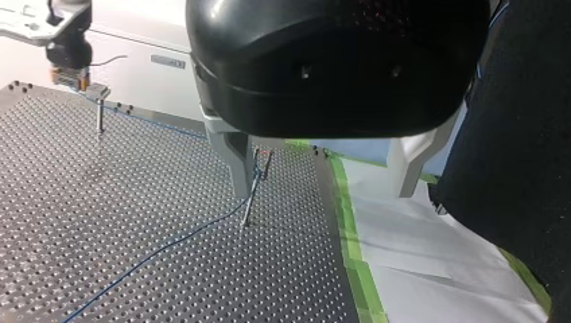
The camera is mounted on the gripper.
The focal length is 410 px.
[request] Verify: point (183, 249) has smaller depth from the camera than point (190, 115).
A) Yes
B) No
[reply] A
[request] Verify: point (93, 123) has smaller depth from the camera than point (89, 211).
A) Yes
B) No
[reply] B
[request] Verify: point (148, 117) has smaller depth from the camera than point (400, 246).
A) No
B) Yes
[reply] A
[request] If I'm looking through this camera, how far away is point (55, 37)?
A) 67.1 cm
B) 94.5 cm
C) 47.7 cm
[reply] A
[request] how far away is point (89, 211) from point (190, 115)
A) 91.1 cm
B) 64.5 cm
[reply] A
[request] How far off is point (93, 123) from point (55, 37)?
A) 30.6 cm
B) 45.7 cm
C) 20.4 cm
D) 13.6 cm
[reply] A
